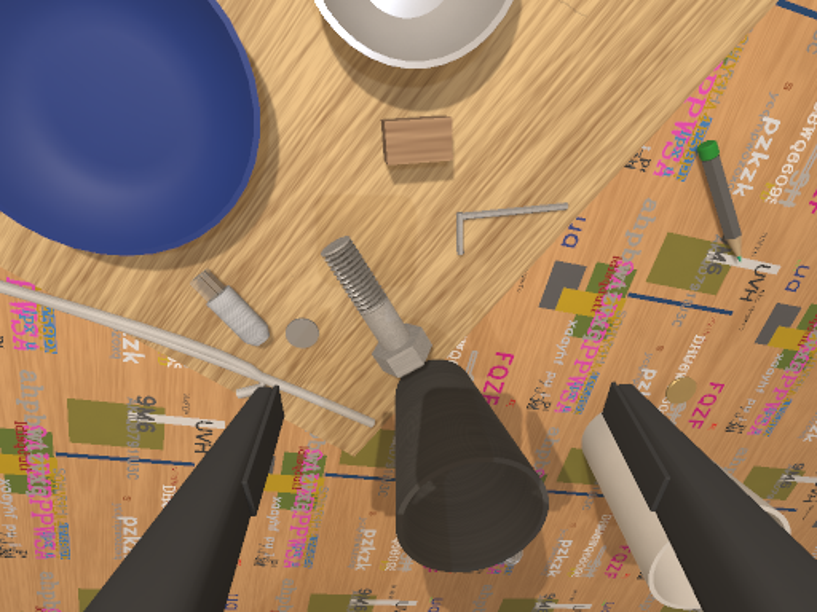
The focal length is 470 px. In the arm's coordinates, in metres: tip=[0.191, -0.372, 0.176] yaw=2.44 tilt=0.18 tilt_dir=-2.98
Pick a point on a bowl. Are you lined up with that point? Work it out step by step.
Bowl: pixel (123, 121)
Where the gripper would land: (381, 216)
Gap right in the picture ≈ -0.129 m
Gap up in the picture ≈ 0.052 m
Picture right, in the arm's axes = (cos(yaw), sin(yaw)) = (cos(2.44), sin(2.44)) = (-0.764, 0.645)
Picture up, in the arm's axes = (-sin(yaw), cos(yaw)) = (-0.645, -0.764)
Move = gap right * picture right + gap up * picture up = -0.129 * (-0.764, 0.645) + 0.052 * (-0.645, -0.764) = (0.065, -0.123) m
Goal = tip + move = (0.191, -0.372) + (0.065, -0.123) = (0.256, -0.495) m
Length of the move = sqrt(0.065^2 + (-0.123)^2) = 0.139 m
Lined up (within 0.02 m)? 0.139 >= 0.02, so no
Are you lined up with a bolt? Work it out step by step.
Bolt: pixel (377, 311)
Where the gripper would land: (381, 216)
Gap right in the picture ≈ -0.006 m
Gap up in the picture ≈ -0.051 m
Picture right, in the arm's axes = (cos(yaw), sin(yaw)) = (cos(2.44), sin(2.44)) = (-0.764, 0.645)
Picture up, in the arm's axes = (-sin(yaw), cos(yaw)) = (-0.645, -0.764)
Move = gap right * picture right + gap up * picture up = -0.006 * (-0.764, 0.645) + (-0.051) * (-0.645, -0.764) = (0.037, 0.035) m
Goal = tip + move = (0.191, -0.372) + (0.037, 0.035) = (0.228, -0.337) m
Length of the move = sqrt(0.037^2 + 0.035^2) = 0.051 m
Lined up (within 0.02 m)? 0.051 >= 0.02, so no
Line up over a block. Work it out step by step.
Block: pixel (417, 139)
Where the gripper would land: (381, 216)
Gap right in the picture ≈ 0.017 m
Gap up in the picture ≈ 0.045 m
Picture right, in the arm's axes = (cos(yaw), sin(yaw)) = (cos(2.44), sin(2.44)) = (-0.764, 0.645)
Picture up, in the arm's axes = (-sin(yaw), cos(yaw)) = (-0.645, -0.764)
Move = gap right * picture right + gap up * picture up = 0.017 * (-0.764, 0.645) + 0.045 * (-0.645, -0.764) = (-0.042, -0.023) m
Goal = tip + move = (0.191, -0.372) + (-0.042, -0.023) = (0.149, -0.395) m
Length of the move = sqrt((-0.042)^2 + (-0.023)^2) = 0.048 m
Lined up before the move (within 0.02 m)? 0.048 >= 0.02, so no
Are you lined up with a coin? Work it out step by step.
Coin: pixel (302, 332)
Where the gripper would land: (381, 216)
Gap right in the picture ≈ -0.052 m
Gap up in the picture ≈ -0.073 m
Picture right, in the arm's axes = (cos(yaw), sin(yaw)) = (cos(2.44), sin(2.44)) = (-0.764, 0.645)
Picture up, in the arm's axes = (-sin(yaw), cos(yaw)) = (-0.645, -0.764)
Move = gap right * picture right + gap up * picture up = -0.052 * (-0.764, 0.645) + (-0.073) * (-0.645, -0.764) = (0.087, 0.022) m
Goal = tip + move = (0.191, -0.372) + (0.087, 0.022) = (0.278, -0.350) m
Length of the move = sqrt(0.087^2 + 0.022^2) = 0.090 m
Lined up (within 0.02 m)? 0.090 >= 0.02, so no
